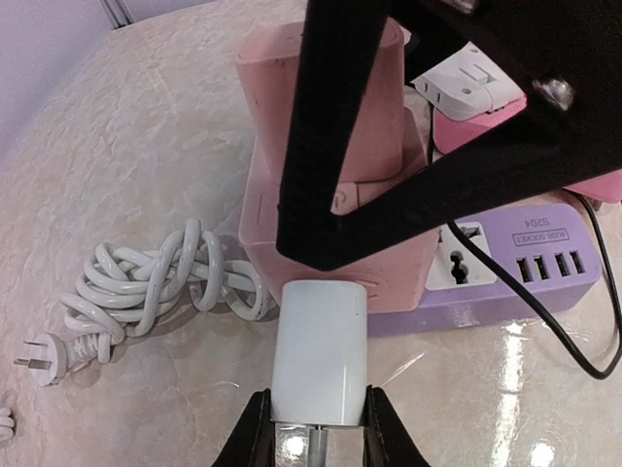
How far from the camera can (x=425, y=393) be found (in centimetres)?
15.0

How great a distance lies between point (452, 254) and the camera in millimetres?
146

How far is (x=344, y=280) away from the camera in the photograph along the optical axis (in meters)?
0.101

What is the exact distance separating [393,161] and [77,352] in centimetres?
21.3

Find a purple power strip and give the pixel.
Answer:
(510, 268)

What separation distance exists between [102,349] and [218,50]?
328 millimetres

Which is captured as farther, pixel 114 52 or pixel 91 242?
pixel 114 52

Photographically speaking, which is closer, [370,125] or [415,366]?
[370,125]

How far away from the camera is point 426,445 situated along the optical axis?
13.7 centimetres

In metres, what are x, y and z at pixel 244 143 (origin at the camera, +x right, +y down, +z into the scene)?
(-0.052, -0.069, 0.254)

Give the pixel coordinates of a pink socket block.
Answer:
[335,208]

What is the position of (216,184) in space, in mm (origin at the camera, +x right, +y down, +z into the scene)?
(-69, -36, 239)

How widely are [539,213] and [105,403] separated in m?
0.273

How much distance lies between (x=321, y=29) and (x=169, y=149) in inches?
10.22

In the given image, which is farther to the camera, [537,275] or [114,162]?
[114,162]

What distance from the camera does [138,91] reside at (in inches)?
13.26

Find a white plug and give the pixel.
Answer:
[320, 355]

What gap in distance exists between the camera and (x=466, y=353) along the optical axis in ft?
0.507

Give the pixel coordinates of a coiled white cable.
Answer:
(160, 282)

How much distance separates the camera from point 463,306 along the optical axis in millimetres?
139

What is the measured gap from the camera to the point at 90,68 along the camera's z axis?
0.425 m
